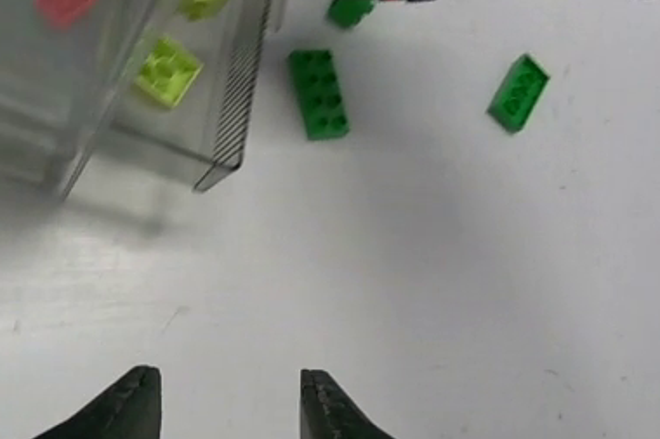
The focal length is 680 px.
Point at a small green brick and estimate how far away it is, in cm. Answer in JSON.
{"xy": [313, 66], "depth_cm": 49.0}
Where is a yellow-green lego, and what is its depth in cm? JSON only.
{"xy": [171, 70], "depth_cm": 37.1}
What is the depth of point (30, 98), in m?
0.31
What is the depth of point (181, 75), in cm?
37.6
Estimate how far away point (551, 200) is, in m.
0.58
